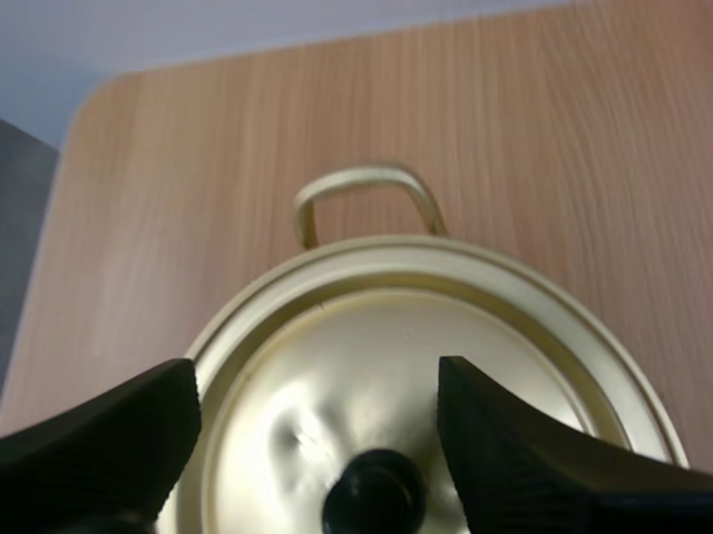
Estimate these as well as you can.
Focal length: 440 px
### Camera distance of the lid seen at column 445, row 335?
15.1cm.

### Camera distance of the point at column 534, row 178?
22.7cm.

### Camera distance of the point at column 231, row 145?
27.9cm.

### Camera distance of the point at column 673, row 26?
23.2cm.

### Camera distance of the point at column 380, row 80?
26.6cm.

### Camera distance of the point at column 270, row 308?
15.8cm.

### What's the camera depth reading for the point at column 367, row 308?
15.7cm.

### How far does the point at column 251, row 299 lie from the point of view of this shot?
16.2cm.

